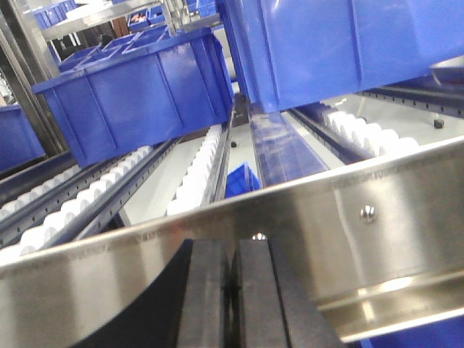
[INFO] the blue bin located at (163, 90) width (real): 17.9 centimeters
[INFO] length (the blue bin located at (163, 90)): 33.6 centimeters
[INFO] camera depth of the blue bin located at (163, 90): 67.3 centimeters
